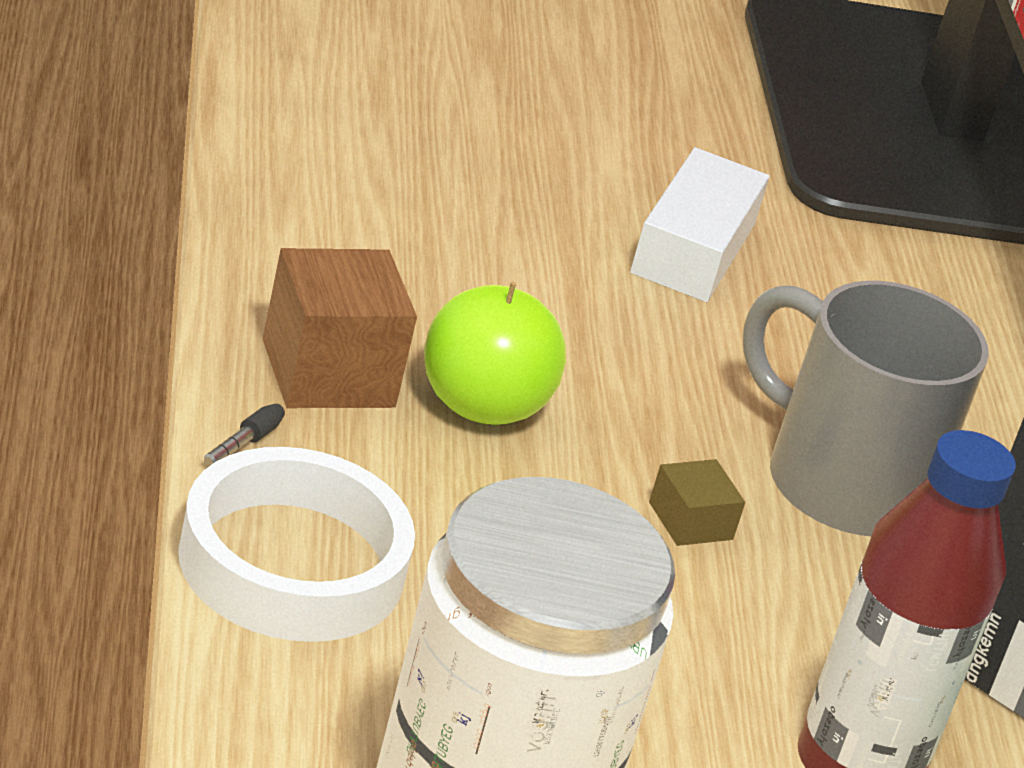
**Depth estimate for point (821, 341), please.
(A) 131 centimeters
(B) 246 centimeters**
(A)

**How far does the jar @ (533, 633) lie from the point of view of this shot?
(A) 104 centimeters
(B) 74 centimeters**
(A)

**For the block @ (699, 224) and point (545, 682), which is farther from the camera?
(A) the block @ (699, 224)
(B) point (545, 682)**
(A)

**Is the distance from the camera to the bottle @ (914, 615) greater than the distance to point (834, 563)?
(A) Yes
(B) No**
(B)

